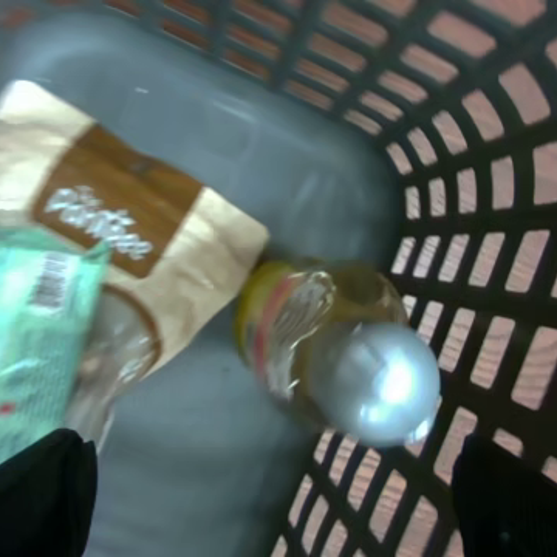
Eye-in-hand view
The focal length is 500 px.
so is the mint-green packet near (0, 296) left of the tool tip or what
[A] Yes
[B] No
-> [A] Yes
Say whether the arm needs to shift left or right to align with the brown snack bag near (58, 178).
[A] left
[B] right
-> [A] left
How far above or below the gripper's pointing line does the brown snack bag sit in the in-hand camera? I need it in metres.
-> 0.006 m up
Say the depth of the brown snack bag.
[A] 1.011 m
[B] 0.510 m
[C] 0.129 m
[D] 0.257 m
-> [D] 0.257 m
Is the gripper going to be short of the mint-green packet even after moving 0.06 m in the direction it points?
[A] No
[B] Yes
-> [B] Yes
